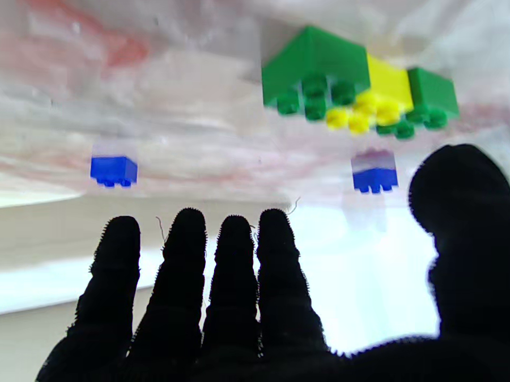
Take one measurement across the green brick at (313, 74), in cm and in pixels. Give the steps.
Actual size ≈ 3.5 cm
Opposite edges: (286, 46), (341, 104)
Apparent size = √((341 − 286)² + (104 − 46)²) = 80 px
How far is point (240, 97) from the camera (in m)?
0.162
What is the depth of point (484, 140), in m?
0.232
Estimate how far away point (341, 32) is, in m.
0.113
